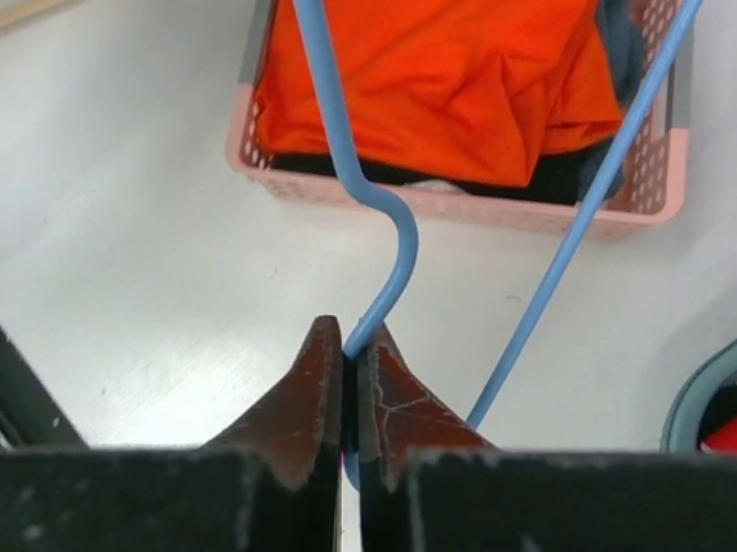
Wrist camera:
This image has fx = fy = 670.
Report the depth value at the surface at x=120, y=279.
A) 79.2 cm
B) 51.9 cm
B)
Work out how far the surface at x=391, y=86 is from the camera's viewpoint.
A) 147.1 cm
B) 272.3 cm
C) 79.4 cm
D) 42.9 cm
D)
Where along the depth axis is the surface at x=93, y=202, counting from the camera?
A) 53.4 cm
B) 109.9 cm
A)
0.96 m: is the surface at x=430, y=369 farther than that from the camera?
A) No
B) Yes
A)
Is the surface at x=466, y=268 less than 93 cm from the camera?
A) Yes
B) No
A)
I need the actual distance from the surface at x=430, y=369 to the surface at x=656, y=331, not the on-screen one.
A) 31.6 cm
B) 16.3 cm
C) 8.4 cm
B)
